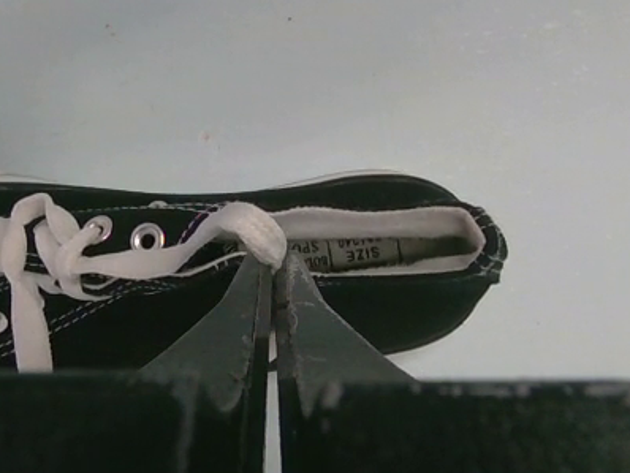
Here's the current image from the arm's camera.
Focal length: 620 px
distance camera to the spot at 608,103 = 9.0 inches
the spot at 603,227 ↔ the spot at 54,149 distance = 8.3 inches
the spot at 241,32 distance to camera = 9.3 inches
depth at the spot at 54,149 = 9.5 inches
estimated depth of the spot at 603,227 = 9.0 inches
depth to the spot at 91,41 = 9.5 inches
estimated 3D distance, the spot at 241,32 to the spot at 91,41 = 2.4 inches
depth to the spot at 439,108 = 9.2 inches
